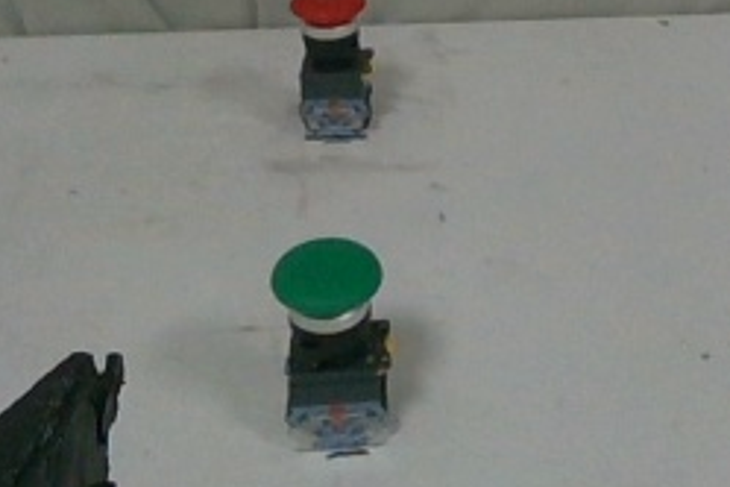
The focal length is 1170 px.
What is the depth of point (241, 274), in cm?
52.0
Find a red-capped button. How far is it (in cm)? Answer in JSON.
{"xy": [323, 7], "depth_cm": 58.2}
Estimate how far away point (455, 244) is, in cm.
53.5
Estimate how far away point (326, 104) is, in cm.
60.0
